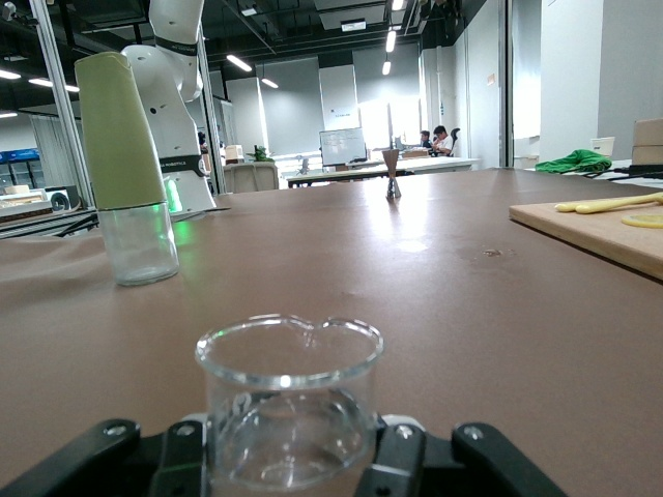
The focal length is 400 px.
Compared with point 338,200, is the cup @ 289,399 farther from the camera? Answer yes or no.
no
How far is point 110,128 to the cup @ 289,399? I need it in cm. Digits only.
37.7
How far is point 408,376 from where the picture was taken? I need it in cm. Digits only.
20.5
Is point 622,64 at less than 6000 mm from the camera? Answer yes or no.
yes
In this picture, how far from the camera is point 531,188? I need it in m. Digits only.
0.879
